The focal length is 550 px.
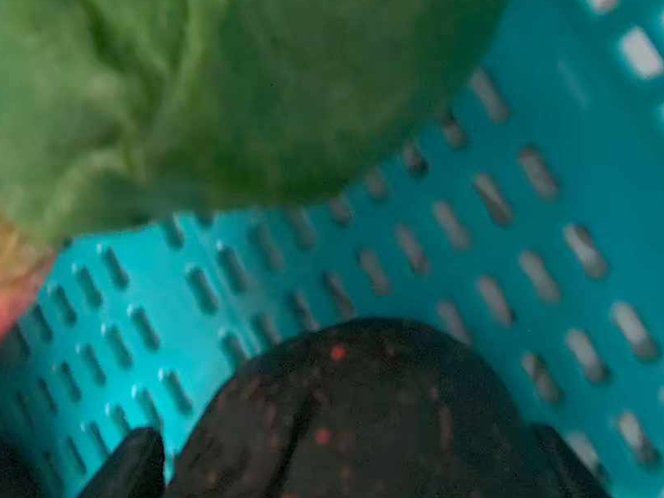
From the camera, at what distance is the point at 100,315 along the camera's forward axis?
13.6 centimetres

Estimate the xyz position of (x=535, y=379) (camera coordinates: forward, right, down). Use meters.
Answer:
(0.106, 0.038, 0.022)

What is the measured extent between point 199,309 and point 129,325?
0.76 inches

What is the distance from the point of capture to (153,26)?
52 mm

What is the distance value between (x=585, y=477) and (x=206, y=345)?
0.260ft

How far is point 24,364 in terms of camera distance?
0.147m

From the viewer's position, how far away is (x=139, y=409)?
5.40 inches

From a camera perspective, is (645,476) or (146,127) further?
(645,476)

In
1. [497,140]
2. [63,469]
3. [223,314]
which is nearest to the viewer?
[497,140]

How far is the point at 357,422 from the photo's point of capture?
7.4 centimetres

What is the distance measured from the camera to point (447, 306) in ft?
0.355

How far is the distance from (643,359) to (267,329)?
0.072m

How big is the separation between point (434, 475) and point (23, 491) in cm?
11.5

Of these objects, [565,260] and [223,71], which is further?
[565,260]

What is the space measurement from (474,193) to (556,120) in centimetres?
1.9

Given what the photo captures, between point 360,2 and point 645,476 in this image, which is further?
point 645,476

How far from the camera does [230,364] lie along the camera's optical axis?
12.7 cm

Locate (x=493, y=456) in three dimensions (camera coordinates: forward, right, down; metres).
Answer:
(0.073, 0.020, 0.023)

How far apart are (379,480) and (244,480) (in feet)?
0.055

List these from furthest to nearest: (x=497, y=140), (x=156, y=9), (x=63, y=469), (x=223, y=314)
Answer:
(x=63, y=469) > (x=223, y=314) > (x=497, y=140) > (x=156, y=9)

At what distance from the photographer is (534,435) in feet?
0.269

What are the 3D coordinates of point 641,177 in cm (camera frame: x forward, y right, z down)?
(9.1, 5.2, -1.2)

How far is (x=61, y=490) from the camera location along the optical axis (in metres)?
0.150
